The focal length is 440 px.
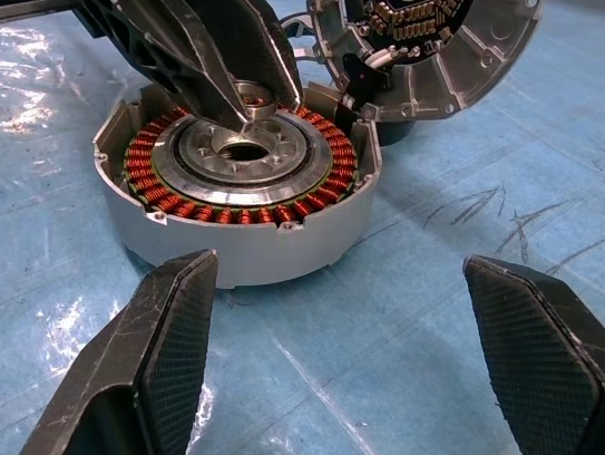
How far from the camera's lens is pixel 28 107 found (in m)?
0.219

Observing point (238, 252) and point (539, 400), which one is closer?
point (539, 400)

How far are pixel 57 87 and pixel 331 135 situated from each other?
0.171m

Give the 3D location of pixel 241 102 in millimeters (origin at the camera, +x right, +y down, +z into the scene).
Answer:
(-17, -35, 121)

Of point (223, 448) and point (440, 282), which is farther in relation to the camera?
point (440, 282)

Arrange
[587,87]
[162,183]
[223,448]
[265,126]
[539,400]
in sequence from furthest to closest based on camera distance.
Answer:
[587,87], [265,126], [162,183], [223,448], [539,400]

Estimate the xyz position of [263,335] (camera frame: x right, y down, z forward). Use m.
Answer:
(-0.012, 0.033, 0.133)

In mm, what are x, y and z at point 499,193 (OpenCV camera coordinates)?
(83, -14, 186)

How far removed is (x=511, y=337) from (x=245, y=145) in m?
0.099

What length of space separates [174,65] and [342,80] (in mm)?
66

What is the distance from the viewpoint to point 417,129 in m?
0.219

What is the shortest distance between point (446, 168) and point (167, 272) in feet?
0.487

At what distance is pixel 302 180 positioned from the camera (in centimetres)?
13.6

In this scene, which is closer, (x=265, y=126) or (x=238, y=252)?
(x=238, y=252)

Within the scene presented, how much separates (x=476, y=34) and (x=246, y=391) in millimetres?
117

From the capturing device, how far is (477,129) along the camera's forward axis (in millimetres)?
223

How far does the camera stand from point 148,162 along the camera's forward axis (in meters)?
0.139

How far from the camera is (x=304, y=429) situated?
11.4 cm

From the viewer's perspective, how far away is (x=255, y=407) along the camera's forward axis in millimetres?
118

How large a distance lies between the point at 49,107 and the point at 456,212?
204 mm

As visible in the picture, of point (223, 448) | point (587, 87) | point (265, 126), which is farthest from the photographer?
point (587, 87)

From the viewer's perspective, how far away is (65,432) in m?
0.053

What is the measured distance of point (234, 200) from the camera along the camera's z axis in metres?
0.128
